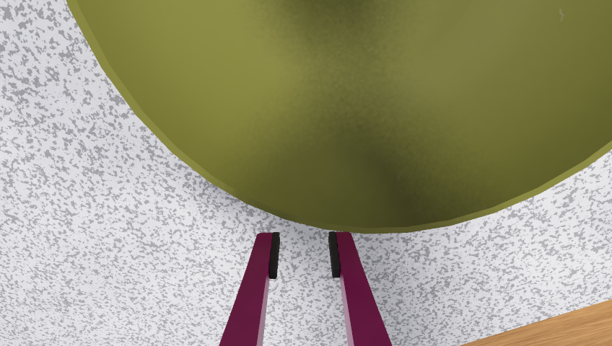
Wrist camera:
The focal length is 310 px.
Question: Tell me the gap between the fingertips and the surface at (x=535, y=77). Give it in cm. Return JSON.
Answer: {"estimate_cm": 11}

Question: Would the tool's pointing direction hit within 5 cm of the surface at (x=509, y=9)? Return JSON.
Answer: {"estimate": false}

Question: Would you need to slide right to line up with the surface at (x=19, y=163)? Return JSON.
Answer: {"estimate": false}

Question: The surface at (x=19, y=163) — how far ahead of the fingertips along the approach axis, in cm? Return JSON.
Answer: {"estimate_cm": 6}

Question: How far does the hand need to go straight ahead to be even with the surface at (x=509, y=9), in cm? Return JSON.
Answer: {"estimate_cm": 5}

